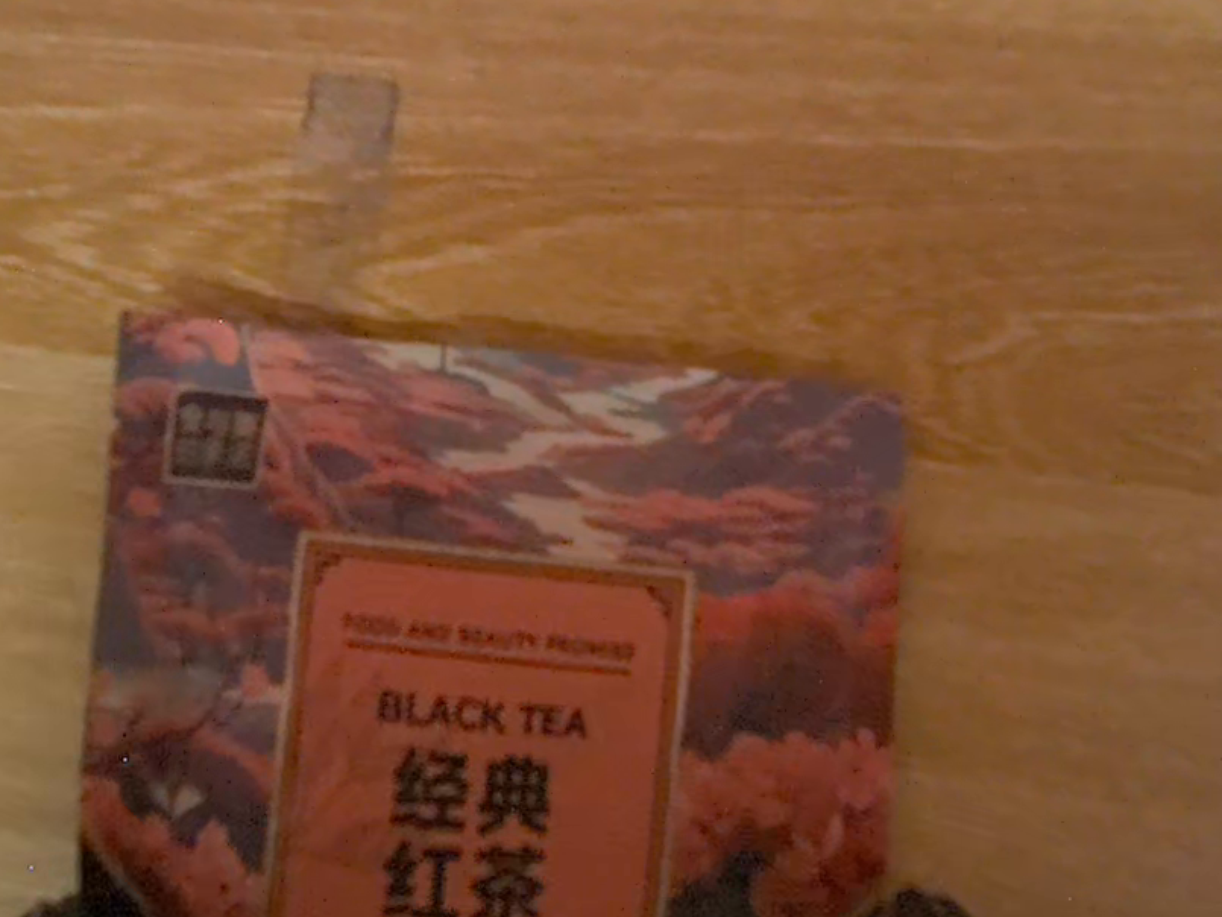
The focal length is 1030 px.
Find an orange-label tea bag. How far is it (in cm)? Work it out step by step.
Pixel: (485, 677)
Edges: (270, 829), (664, 867)
Size in pixels = sqrt((664 - 270)**2 + (867 - 829)**2) = 396 px
Physical size ~ 3.7 cm
Distance = focal length * physical size / size in pixels = 1030 * 3.7 / 396 = 9.6 cm
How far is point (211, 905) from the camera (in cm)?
9.4
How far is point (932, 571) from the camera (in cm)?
10.1
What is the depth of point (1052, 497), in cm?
10.2
